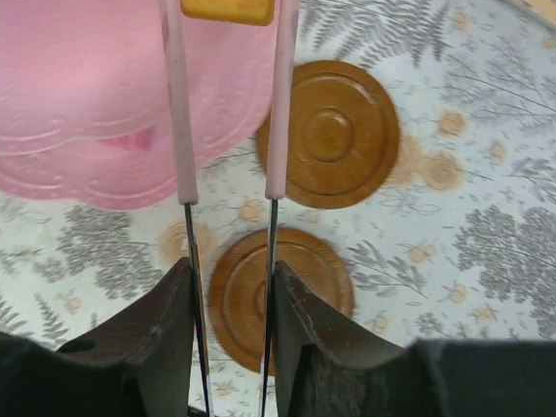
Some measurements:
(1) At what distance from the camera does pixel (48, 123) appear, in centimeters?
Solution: It's roughly 18.6 centimeters from the lens.
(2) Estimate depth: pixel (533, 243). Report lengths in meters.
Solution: Approximately 0.361 meters.
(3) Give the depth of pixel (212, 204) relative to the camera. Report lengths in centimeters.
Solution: About 30.9 centimeters.
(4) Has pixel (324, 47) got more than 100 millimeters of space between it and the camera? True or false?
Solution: True.
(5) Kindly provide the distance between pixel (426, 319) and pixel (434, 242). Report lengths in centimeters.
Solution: roughly 6.1 centimeters
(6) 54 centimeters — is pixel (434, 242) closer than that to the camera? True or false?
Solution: True.
